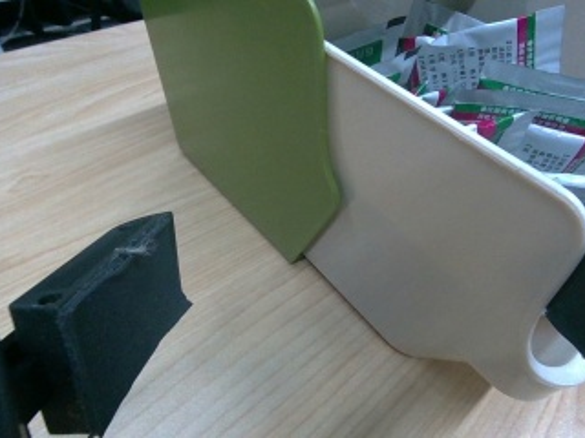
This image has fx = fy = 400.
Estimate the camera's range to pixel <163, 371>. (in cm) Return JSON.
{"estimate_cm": 16.7}
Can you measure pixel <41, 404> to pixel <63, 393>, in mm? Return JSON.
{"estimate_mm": 3}
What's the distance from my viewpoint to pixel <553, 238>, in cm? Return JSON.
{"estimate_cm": 7.0}
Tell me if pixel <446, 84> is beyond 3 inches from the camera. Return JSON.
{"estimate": true}
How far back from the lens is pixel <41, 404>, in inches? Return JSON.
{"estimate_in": 2.5}
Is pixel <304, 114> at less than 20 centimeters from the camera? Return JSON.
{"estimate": true}
